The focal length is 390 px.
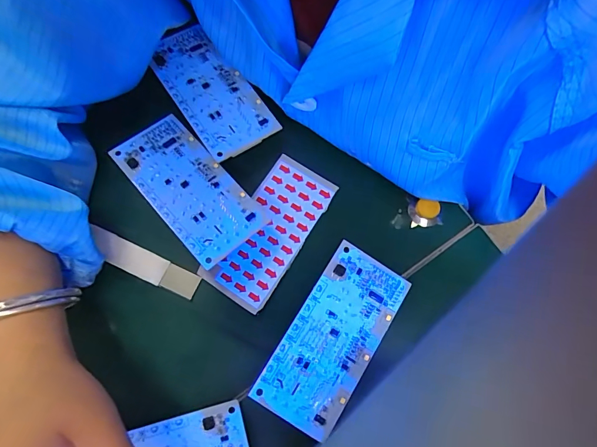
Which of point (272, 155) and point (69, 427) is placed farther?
point (272, 155)

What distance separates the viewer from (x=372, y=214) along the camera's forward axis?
294 millimetres

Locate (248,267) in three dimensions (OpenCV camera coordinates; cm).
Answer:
(-3.6, 3.1, 28.2)

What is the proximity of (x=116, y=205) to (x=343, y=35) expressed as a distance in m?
0.21

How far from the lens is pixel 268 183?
29.8 cm

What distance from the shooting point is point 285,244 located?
28.6cm

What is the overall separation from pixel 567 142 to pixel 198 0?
0.739ft

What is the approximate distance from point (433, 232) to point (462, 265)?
3.1 cm

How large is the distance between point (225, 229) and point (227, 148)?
58 mm

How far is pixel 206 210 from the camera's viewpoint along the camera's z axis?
0.27m

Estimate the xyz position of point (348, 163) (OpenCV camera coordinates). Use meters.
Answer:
(0.038, -0.045, 0.300)

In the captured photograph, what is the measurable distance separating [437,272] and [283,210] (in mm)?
120

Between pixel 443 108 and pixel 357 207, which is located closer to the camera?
pixel 443 108

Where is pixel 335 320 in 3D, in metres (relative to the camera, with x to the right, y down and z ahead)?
(0.024, 0.063, 0.256)

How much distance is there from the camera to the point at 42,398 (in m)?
0.17

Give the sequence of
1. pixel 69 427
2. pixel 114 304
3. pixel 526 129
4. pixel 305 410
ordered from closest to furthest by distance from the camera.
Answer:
1. pixel 69 427
2. pixel 526 129
3. pixel 305 410
4. pixel 114 304

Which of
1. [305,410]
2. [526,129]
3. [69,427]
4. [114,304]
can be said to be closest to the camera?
[69,427]

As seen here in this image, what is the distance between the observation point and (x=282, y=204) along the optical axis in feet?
0.96

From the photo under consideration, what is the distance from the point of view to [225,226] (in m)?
0.27

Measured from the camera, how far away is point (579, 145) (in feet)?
0.67

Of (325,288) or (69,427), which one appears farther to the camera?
(325,288)

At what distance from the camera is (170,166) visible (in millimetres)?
282

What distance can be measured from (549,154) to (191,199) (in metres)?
0.22
